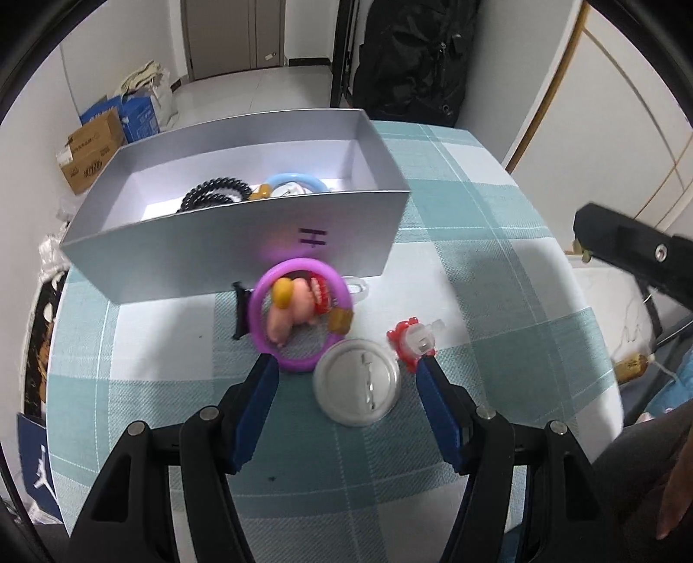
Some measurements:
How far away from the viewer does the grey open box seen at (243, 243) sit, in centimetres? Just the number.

11.0

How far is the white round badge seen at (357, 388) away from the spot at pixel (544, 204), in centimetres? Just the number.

56.6

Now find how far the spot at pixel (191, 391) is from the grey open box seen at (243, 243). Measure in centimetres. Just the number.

7.9

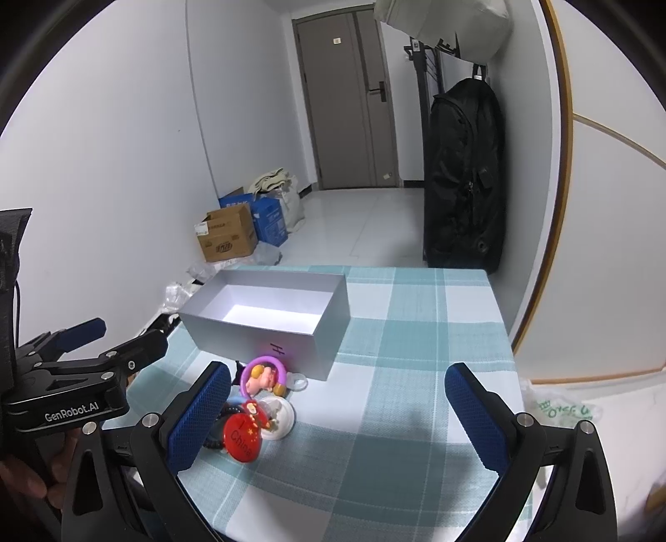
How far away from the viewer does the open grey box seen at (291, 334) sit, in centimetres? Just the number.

21.2

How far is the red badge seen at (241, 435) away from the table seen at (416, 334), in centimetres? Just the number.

20.4

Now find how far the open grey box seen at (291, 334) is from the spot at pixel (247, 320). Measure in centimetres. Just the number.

14.3

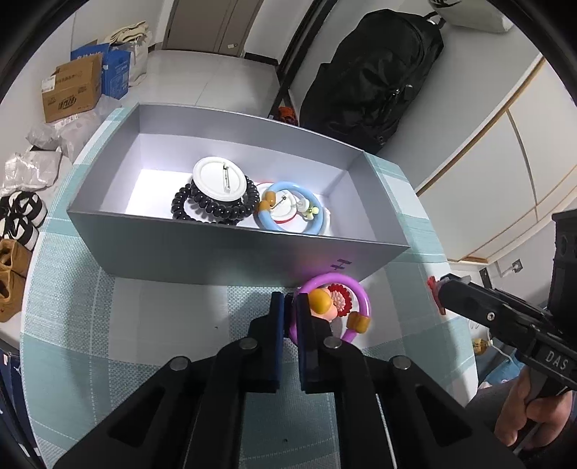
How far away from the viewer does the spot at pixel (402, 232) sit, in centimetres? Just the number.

12.8

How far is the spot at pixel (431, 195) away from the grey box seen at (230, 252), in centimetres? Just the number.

48.9

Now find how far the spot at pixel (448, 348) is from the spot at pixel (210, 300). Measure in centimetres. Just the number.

23.9

